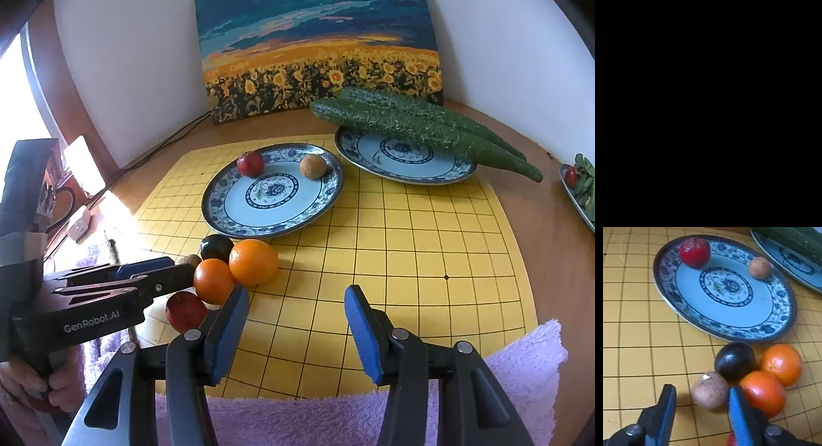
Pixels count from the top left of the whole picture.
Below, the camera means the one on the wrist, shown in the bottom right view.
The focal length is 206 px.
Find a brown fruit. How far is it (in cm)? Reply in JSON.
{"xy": [710, 390], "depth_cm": 12.0}
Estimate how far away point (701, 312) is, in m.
0.169
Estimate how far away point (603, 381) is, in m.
0.123
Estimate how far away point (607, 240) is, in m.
0.201
